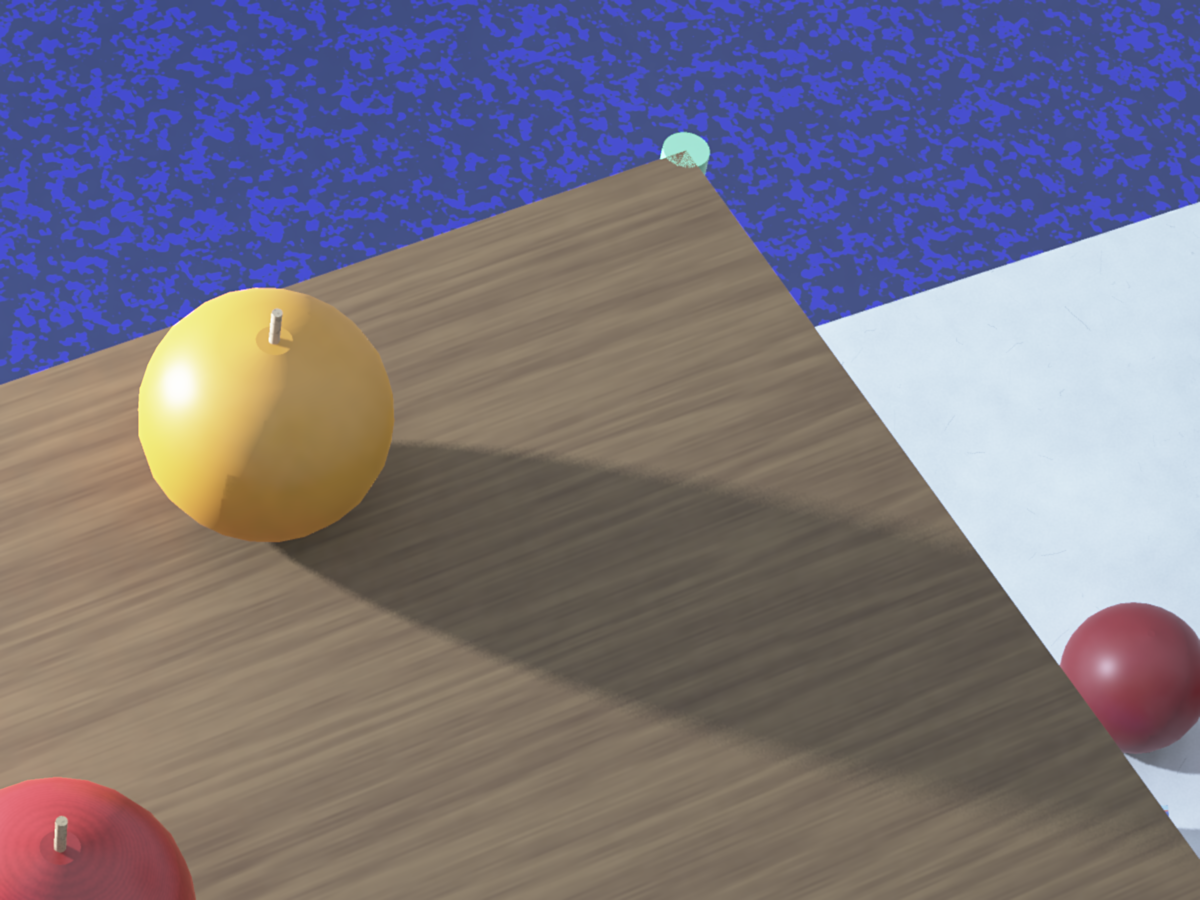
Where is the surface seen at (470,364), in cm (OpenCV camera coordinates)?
(-3.2, -2.1, 111.6)

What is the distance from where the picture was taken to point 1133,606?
166.8cm

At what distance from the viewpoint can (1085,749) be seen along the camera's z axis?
1067mm

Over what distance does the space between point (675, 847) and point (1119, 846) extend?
106mm

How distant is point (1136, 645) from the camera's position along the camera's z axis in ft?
5.42

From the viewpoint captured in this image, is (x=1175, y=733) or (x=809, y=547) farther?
(x=1175, y=733)

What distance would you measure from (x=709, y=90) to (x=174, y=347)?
2.08m

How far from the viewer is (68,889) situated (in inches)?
37.11

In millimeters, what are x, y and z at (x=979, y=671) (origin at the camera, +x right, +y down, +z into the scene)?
(92, 53, 1077)

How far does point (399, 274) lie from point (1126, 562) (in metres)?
0.67

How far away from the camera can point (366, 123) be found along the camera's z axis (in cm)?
305.1

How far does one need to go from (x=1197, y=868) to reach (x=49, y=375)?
11.94 inches

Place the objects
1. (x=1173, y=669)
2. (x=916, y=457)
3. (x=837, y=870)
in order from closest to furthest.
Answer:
(x=837, y=870) < (x=1173, y=669) < (x=916, y=457)

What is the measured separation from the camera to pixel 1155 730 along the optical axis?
5.432 ft

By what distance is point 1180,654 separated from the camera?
1.65 m

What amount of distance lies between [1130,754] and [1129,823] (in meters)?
0.64

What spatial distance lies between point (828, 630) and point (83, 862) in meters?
0.22

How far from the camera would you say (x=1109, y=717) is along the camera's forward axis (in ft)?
5.43

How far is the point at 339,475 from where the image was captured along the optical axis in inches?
41.08

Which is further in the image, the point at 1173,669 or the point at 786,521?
the point at 1173,669

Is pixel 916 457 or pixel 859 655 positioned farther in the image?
pixel 916 457

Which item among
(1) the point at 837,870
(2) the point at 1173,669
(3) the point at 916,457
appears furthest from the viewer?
(3) the point at 916,457

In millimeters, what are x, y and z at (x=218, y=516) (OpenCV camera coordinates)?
(-89, 16, 1046)
